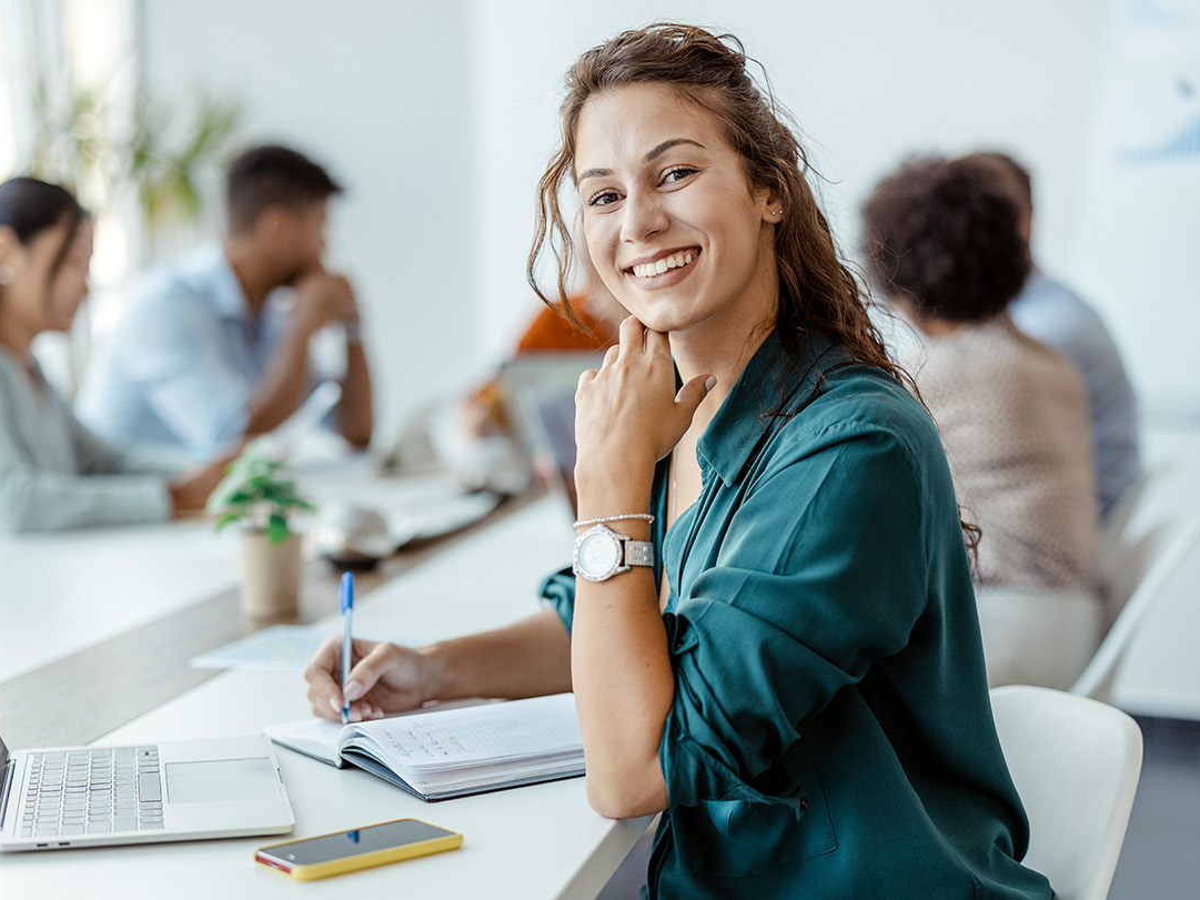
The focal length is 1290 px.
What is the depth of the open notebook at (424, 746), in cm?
124.0
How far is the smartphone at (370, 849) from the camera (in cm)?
103.9
